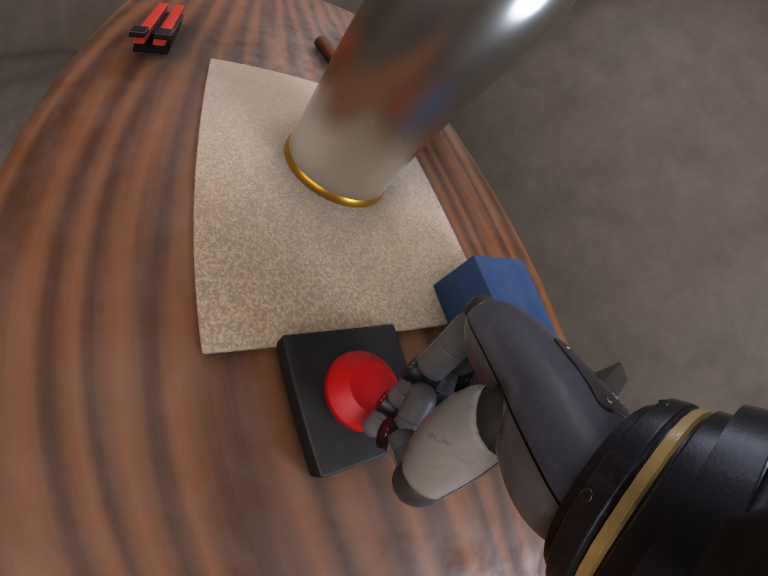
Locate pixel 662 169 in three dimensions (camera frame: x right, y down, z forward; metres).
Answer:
(1.264, -0.538, 1.027)

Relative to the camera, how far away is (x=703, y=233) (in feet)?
2.964

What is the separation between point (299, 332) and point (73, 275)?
0.155 meters

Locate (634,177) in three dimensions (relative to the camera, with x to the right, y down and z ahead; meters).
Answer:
(1.170, -0.516, 1.146)

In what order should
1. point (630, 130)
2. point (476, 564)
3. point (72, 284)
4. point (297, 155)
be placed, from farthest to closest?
point (630, 130) > point (297, 155) > point (476, 564) > point (72, 284)

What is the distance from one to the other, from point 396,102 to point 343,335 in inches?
6.45

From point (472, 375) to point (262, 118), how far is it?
30.3 cm

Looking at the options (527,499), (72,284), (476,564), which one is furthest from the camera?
(476,564)

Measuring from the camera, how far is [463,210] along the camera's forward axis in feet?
1.406

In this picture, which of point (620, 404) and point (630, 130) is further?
point (630, 130)

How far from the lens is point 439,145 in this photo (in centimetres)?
50.3

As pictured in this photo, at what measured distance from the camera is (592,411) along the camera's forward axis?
6.7 centimetres

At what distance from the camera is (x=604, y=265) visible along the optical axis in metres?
1.308

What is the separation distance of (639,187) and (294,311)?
5.314 feet

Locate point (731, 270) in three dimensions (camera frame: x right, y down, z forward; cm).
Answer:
(145.5, -7.3, 80.2)

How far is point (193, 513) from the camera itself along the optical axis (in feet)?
0.394

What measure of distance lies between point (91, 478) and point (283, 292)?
16.9cm

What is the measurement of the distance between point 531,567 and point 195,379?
13.03 inches

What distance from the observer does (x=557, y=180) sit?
1475 millimetres

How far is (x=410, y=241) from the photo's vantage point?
31.7 centimetres

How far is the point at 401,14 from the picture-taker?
15.3cm

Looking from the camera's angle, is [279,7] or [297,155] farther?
[279,7]

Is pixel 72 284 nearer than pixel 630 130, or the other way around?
pixel 72 284
